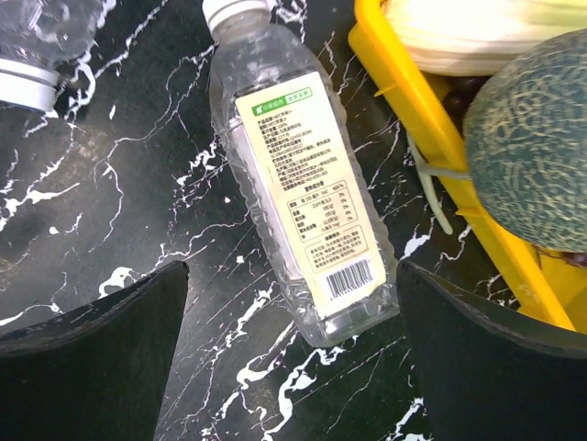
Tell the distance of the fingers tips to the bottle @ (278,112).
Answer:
9.8 centimetres
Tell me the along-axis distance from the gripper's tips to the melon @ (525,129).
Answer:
6.4 centimetres
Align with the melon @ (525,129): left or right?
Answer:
Right
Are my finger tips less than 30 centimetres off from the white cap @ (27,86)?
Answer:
Yes
